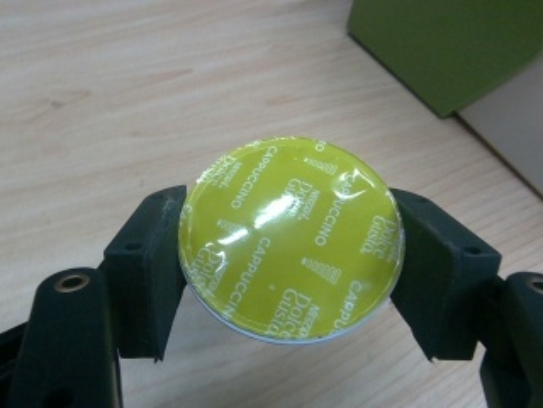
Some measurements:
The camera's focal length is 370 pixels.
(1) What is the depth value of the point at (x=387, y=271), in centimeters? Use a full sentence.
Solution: The point at (x=387, y=271) lies at roughly 7.7 cm from the camera.
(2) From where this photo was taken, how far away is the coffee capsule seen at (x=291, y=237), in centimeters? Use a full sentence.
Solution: The coffee capsule seen at (x=291, y=237) is at a depth of 7.7 cm.
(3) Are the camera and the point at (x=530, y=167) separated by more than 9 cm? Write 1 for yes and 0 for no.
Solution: 1
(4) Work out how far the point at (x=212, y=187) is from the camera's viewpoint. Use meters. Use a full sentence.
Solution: The point at (x=212, y=187) is at a depth of 0.082 m.
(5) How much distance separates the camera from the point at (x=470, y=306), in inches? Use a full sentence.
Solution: The point at (x=470, y=306) sits 2.8 in from the camera.
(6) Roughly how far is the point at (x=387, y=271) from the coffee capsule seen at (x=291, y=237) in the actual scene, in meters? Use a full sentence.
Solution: Between the point at (x=387, y=271) and the coffee capsule seen at (x=291, y=237), the distance is 0.021 m.
